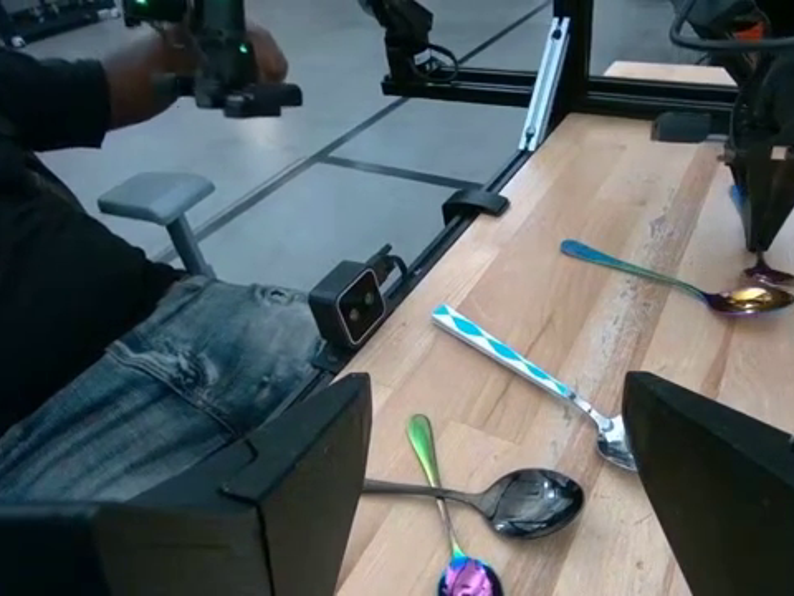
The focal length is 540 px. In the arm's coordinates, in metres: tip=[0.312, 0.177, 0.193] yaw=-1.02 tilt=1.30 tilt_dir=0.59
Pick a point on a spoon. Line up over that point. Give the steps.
Spoon: at (745, 300)
Going straight down, the gripper lands: below the picture
Gap right in the picture ≈ 0.181 m
Gap up in the picture ≈ 0.226 m
Picture right, in the arm's axes = (cos(yaw), sin(yaw)) = (cos(-1.02), sin(-1.02)) = (0.523, -0.852)
Picture up, in the arm's axes = (-sin(yaw), cos(yaw)) = (0.852, 0.523)
Move = gap right × picture right + gap up × picture up = 0.181 × (0.523, -0.852) + 0.226 × (0.852, 0.523) = (0.287, -0.036) m
New position = tip + move = (0.312, 0.177) + (0.287, -0.036) = (0.599, 0.141) m
Length of the move = √(0.287² + (-0.036)²) = 0.289 m
Lined up before moving (within 0.02 m)? 0.289 ≥ 0.02, so no
